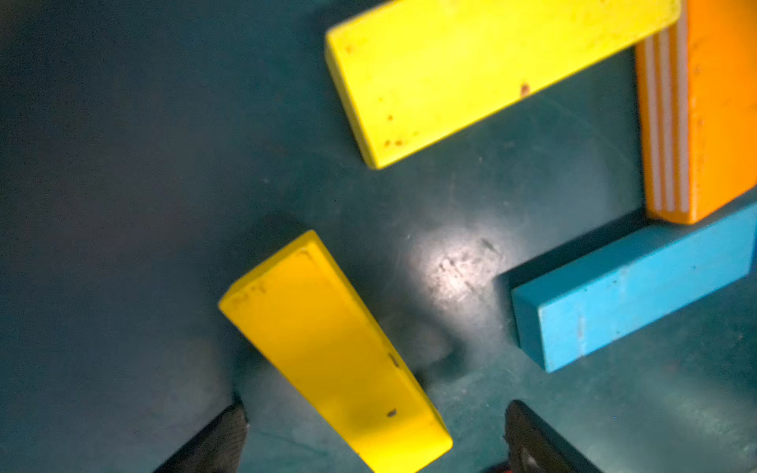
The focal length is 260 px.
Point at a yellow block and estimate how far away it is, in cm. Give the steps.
Pixel: (295, 308)
Opposite edges: (301, 393), (385, 335)
Apparent span = √((385 - 301)² + (393 - 335)²) = 102 px
True span ≈ 3.0 cm
Distance = focal length · true span / apparent span = 260 · 3.0 / 102 = 7.6 cm
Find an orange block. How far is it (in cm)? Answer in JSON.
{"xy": [676, 56], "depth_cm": 7.4}
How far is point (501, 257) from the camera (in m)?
0.095
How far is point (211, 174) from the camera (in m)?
0.072
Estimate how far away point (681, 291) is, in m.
0.098
